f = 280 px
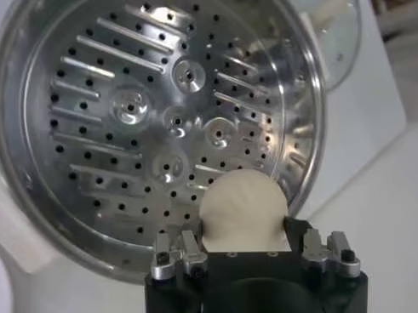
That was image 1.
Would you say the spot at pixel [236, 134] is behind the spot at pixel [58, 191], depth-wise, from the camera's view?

yes

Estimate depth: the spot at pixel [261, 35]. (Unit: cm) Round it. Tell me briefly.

About 32 centimeters from the camera.

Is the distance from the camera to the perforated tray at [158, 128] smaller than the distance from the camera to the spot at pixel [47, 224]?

no

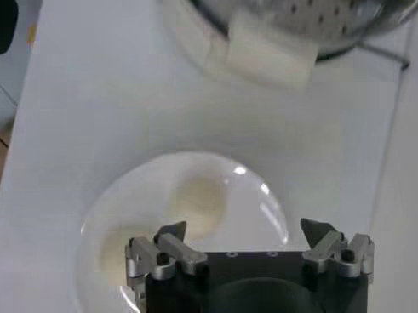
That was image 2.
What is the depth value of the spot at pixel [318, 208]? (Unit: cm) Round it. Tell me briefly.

47 centimeters or so.

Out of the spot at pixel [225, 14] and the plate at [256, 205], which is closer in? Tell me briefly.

The spot at pixel [225, 14], I think.

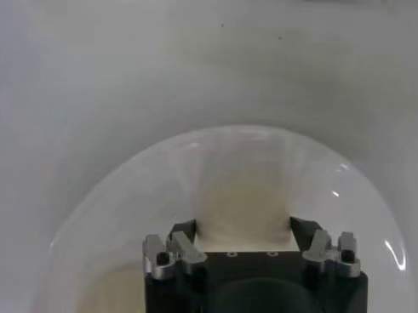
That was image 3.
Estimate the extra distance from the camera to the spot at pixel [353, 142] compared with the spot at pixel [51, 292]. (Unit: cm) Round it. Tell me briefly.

Just about 3 centimeters.

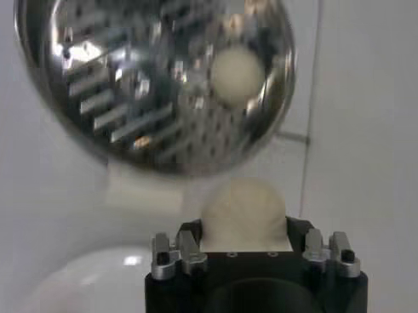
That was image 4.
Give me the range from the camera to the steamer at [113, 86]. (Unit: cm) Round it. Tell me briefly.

Depth: 35 centimeters.

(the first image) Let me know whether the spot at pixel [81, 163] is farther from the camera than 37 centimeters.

no

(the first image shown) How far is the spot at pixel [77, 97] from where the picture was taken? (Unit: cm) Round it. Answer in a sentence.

The camera is 28 centimeters from the spot at pixel [77, 97].

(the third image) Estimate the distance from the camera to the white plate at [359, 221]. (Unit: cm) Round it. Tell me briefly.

Estimated at 24 centimeters.

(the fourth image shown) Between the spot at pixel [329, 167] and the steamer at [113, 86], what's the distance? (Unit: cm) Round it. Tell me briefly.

Looks like 48 centimeters.

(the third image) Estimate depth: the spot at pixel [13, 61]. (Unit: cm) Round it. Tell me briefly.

Somewhere near 23 centimeters.

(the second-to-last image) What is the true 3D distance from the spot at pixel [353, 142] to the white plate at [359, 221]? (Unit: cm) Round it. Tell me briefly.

7 centimeters

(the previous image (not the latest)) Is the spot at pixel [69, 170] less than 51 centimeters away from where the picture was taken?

yes

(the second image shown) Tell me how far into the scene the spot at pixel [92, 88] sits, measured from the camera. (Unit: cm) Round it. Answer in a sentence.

It's about 40 centimeters away.

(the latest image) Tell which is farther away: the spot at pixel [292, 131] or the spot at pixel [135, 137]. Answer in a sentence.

That would be the spot at pixel [292, 131].

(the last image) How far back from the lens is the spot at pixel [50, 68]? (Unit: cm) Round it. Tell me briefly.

Maybe 33 centimeters.

